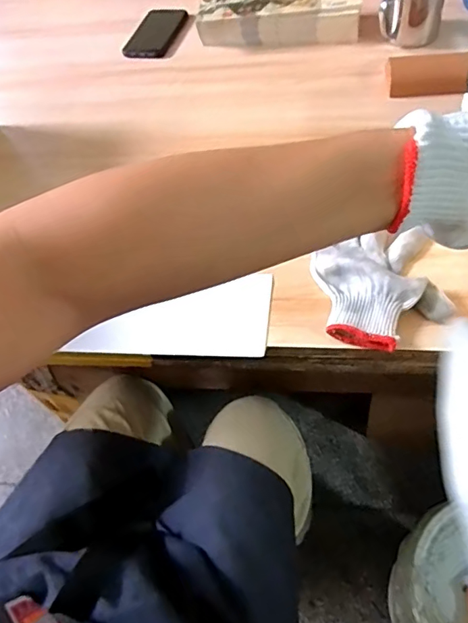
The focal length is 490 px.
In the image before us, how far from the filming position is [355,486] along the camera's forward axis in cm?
116.5

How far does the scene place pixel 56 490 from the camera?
1.925ft

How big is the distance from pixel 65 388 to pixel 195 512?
341 mm

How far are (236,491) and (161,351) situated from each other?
0.607 ft

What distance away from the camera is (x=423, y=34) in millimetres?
741

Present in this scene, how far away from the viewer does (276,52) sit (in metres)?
0.798

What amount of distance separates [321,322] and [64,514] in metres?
0.361

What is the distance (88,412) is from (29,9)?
0.823 metres

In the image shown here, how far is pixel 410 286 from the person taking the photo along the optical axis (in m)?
0.465

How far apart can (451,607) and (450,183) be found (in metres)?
0.613

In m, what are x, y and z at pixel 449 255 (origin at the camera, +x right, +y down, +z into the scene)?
(0.236, -0.061, 0.513)

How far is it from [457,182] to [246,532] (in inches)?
16.62

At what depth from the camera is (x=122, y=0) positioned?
96.4 centimetres

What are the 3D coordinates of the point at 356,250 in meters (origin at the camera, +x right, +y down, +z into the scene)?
(0.136, -0.067, 0.526)

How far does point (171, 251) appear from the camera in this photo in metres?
0.256

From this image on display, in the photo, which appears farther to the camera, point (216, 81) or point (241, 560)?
point (216, 81)

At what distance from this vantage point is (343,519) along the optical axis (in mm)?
1111

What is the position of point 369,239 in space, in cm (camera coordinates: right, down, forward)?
(15.0, -8.0, 52.6)

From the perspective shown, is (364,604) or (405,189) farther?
(364,604)

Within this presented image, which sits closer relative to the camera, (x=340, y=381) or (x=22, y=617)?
(x=22, y=617)

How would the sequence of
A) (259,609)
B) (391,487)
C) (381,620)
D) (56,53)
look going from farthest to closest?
(391,487) > (381,620) > (56,53) > (259,609)

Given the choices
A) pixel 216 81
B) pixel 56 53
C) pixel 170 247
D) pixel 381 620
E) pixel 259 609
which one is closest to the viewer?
pixel 170 247

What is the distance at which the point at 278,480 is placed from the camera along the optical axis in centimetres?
56.8
